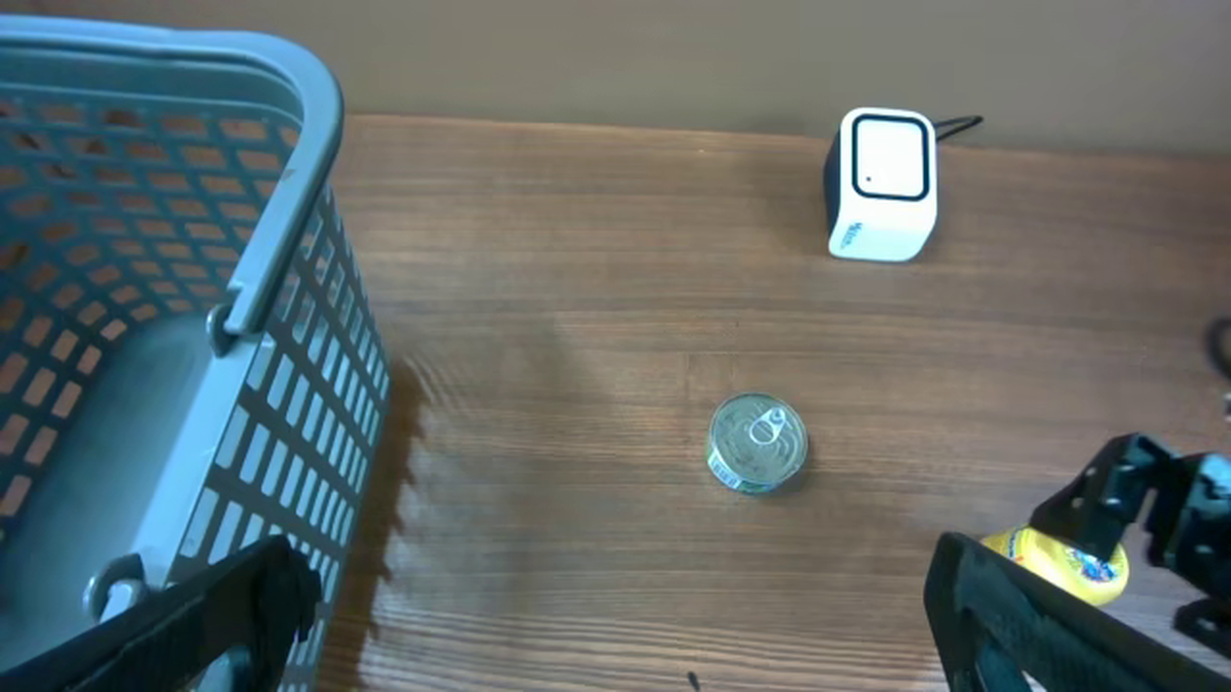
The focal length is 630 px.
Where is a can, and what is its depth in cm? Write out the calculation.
Pixel: (758, 435)
Edge pixels: (757, 393), (757, 493)
Span in the image = 493 - 393 = 100 px
Actual span: about 7.9 cm
Distance = focal length * actual span / span in the image = 630 * 7.9 / 100 = 49.8 cm
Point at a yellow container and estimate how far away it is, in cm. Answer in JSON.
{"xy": [1091, 577], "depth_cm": 34.9}
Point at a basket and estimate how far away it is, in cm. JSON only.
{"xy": [118, 97], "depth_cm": 33.5}
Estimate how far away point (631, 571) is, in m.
0.464
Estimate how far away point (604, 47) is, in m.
0.622
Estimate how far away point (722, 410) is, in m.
0.494
